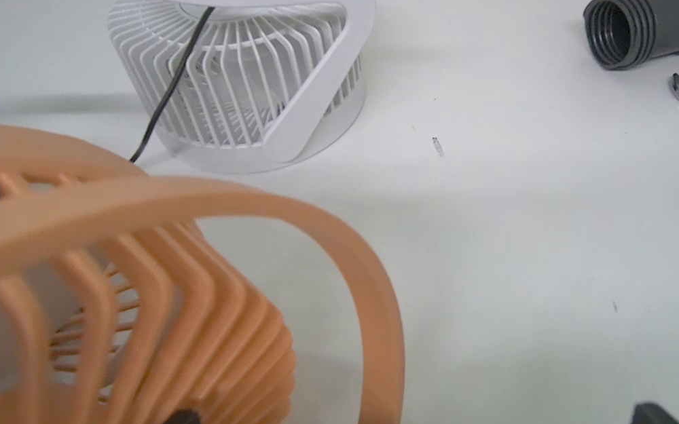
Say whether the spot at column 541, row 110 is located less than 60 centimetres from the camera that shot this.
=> yes
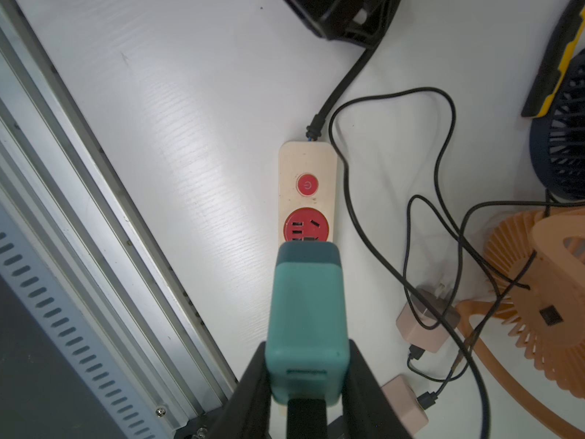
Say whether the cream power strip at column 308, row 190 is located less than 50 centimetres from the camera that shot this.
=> yes
